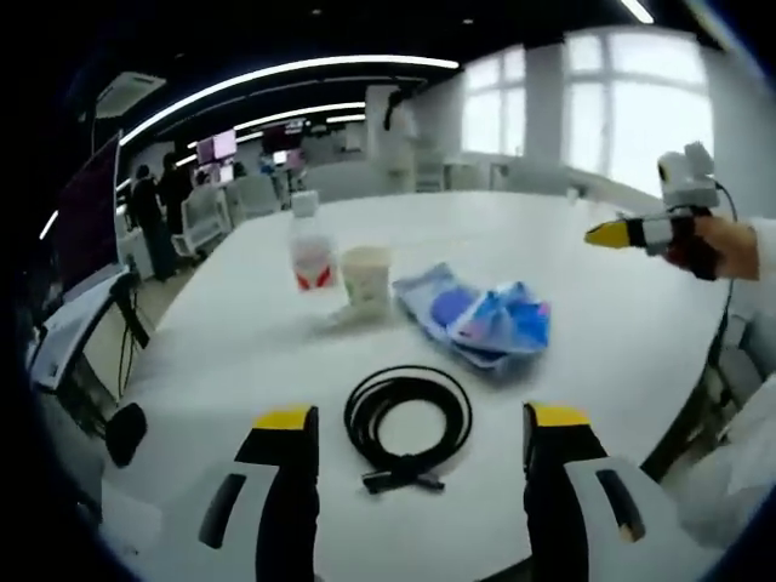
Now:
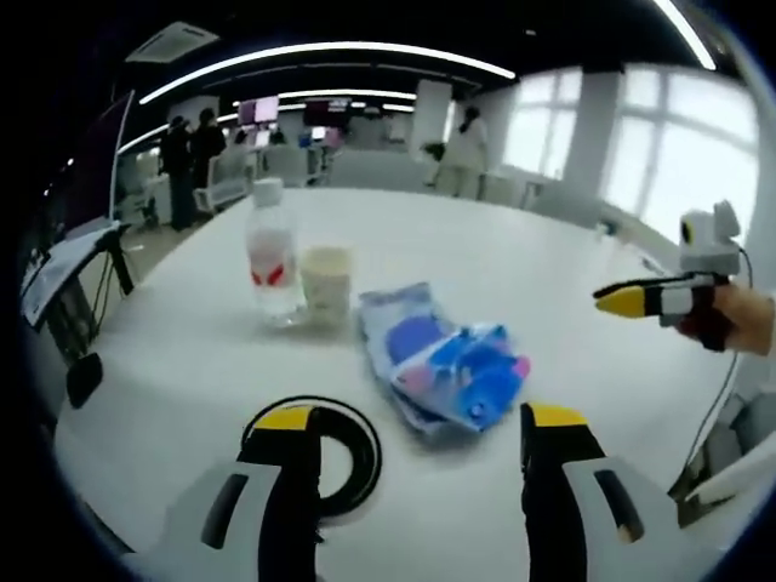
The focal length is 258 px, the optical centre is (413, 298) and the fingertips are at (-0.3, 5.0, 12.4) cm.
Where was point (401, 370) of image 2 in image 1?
[458, 328]
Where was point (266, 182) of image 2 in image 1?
[304, 194]
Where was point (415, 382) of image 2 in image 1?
[474, 332]
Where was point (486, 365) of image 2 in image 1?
[519, 312]
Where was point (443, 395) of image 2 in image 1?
[500, 336]
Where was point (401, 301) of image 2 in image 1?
[430, 281]
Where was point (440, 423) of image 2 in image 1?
[504, 358]
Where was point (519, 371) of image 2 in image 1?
[544, 313]
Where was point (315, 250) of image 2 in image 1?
[352, 250]
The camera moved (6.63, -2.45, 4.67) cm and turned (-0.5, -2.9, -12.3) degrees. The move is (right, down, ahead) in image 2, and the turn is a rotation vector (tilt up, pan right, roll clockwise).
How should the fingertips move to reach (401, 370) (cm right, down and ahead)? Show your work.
Match in image 1: (458, 328)
Lens distortion: small
Corrected for the turn = (458, 328) rotated by (0.5, 2.9, 12.3) degrees = (464, 336)
Shift in x = 464 - 401 = 63 px
Pixels from centre = 464 - 413 = 51 px
Depth = (focal length · move right - pixels from centre · move ahead) / shift = (258 · 6.63 - 51 · 4.67) / 63 = (1710.54 - 238.17) / 63 = 1472.37 / 63 = 23.4 cm
Right of the camera = (x - centre x) · depth / focal length = (401 - 413) · 23.4 / 258 = -1.1 cm
Down from the camera = (y - centre y) · depth / focal length = (370 - 298) · 23.4 / 258 = 6.5 cm
Offset = (right, down, depth) - fingertips = (-1.1, 6.5, 23.4) - (-0.3, 5.0, 12.4) = (-0.8, 1.5, 11.0) cm
Between the fingers? no
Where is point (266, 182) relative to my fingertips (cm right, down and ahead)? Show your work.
Match in image 1: (304, 194)
Lens distortion: too large to triangulate
Depth by eye ≈ 20.9 cm
Right of the camera ≈ -14.8 cm
Down from the camera ≈ -11.7 cm
Offset = (right, down, depth) - fingertips = (-14.8, -11.7, 20.9) - (-0.3, 5.0, 12.4) = (-14.5, -16.7, 8.5) cm
Between the fingers? no
